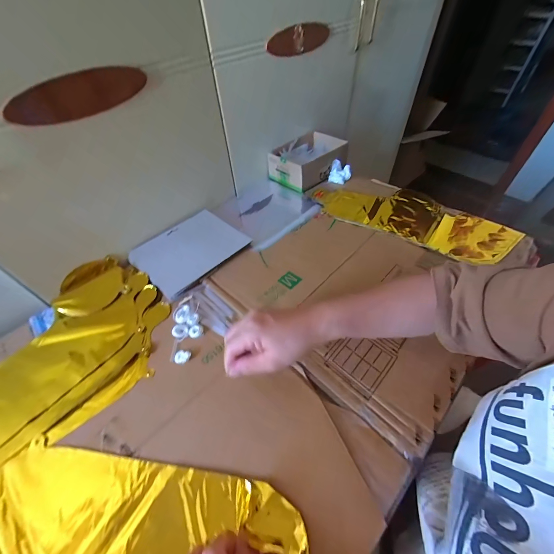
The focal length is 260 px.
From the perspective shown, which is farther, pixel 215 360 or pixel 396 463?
pixel 215 360

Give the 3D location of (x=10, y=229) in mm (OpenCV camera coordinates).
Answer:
(-552, -99, 543)

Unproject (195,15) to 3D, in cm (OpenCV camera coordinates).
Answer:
(-13.6, -43.8, 44.0)

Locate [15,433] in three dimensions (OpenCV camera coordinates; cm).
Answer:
(-34.0, 20.3, 34.2)

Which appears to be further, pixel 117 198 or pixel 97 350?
pixel 117 198

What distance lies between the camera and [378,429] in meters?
0.335

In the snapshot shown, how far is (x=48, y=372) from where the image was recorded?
0.390m

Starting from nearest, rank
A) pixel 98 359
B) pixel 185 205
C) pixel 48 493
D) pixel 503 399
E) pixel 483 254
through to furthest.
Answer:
1. pixel 503 399
2. pixel 48 493
3. pixel 98 359
4. pixel 483 254
5. pixel 185 205

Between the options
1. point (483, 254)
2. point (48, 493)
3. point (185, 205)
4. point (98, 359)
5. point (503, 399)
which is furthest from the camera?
point (185, 205)

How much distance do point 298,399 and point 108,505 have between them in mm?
241

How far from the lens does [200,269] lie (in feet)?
2.077

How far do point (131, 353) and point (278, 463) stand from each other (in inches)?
10.44

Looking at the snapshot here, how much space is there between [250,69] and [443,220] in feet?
1.944

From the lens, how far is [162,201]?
2.221 ft

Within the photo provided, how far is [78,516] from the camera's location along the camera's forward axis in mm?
284

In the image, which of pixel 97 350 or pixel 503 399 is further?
pixel 97 350

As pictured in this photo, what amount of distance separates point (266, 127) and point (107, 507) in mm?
978

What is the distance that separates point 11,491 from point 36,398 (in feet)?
0.350

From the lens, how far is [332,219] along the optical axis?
0.599m

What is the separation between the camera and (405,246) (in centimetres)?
54.3

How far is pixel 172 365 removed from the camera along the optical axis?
392 millimetres

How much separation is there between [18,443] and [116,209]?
48.7 cm

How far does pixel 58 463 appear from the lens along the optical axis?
0.316 metres
